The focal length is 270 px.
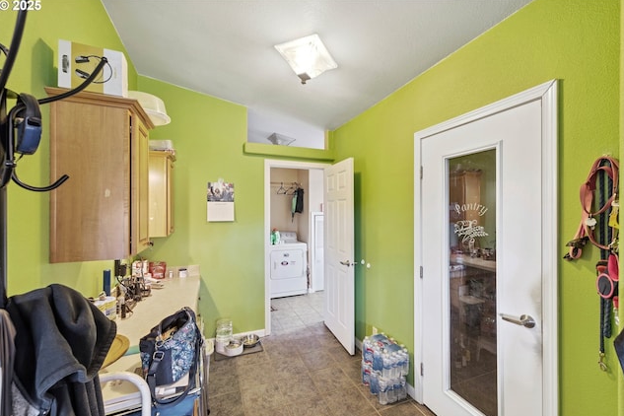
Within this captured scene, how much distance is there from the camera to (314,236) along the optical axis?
483 centimetres

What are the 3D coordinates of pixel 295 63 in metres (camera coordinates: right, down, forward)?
(-0.12, -0.99, 1.83)

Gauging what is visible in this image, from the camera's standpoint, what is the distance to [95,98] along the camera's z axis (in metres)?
1.22

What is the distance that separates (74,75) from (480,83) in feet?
6.87

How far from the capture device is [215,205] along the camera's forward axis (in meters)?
2.93

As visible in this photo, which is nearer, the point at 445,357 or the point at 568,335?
the point at 568,335

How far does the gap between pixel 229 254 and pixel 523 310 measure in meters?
2.61

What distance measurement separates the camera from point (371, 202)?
2.67 metres

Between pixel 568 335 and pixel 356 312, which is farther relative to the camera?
pixel 356 312

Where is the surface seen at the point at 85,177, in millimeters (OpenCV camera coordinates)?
(-1037, -138, 1212)

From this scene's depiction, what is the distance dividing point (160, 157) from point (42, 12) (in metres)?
1.27

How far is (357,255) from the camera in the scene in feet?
9.50

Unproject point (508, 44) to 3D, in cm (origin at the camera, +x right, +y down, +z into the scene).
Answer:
(104, -87, 141)

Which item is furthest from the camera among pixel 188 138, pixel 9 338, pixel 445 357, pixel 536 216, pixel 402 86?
pixel 188 138

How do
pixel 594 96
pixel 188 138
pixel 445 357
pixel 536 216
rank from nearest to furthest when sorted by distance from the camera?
pixel 594 96 → pixel 536 216 → pixel 445 357 → pixel 188 138

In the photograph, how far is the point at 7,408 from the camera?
17.8 inches

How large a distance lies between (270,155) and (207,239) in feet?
3.92

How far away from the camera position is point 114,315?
161cm

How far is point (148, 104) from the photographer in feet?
5.84

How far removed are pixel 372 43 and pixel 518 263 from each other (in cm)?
153

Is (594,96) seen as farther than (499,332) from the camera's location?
No

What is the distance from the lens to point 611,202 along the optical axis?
1.03m

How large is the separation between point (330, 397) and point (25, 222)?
86.9 inches
